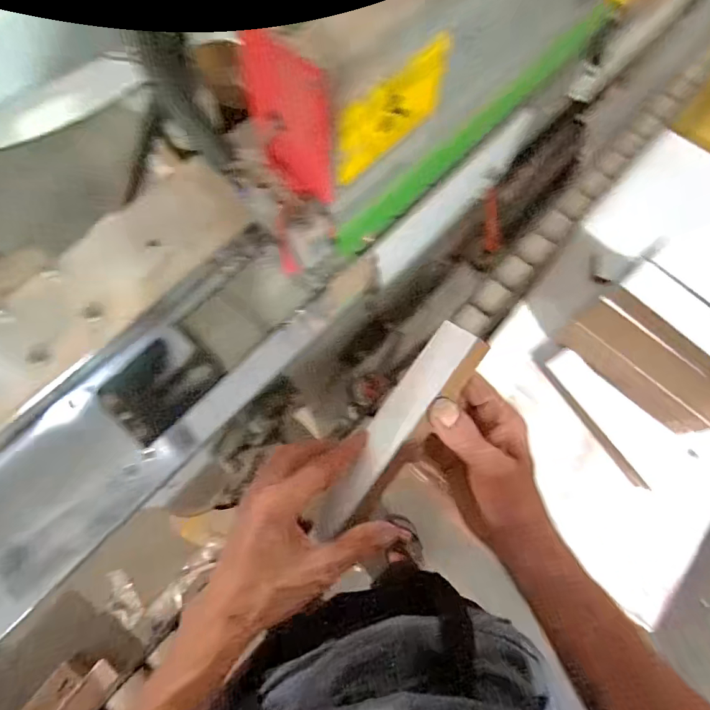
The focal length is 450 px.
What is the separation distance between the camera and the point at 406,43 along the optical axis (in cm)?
30.7

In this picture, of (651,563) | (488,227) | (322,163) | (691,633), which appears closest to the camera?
(322,163)

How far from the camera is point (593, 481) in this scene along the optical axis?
58.2 cm

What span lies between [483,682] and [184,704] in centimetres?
22.5

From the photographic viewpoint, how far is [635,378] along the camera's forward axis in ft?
1.83

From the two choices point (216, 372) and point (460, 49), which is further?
point (216, 372)

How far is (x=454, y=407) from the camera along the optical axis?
316 millimetres

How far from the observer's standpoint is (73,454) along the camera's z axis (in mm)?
447

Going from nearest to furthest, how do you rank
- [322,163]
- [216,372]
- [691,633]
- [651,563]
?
[322,163] < [216,372] < [651,563] < [691,633]

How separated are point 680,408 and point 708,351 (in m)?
0.12

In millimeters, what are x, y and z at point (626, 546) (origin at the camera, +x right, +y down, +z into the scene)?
(335, 237, 560)

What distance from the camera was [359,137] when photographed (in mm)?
332

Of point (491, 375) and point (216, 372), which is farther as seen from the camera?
point (491, 375)

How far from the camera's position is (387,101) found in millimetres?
332

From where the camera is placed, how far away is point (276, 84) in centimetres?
30.5

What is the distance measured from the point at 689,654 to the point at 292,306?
5.026 feet

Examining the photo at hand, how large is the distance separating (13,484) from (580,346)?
64.8cm

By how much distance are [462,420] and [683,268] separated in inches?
30.61

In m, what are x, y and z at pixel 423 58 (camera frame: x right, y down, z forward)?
(0.050, -0.220, 0.336)

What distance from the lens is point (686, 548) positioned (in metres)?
0.55

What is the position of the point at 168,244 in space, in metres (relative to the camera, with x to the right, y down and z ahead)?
(-0.194, -0.116, 0.474)

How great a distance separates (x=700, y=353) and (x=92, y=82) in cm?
80.4

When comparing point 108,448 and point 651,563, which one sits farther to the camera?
point 651,563
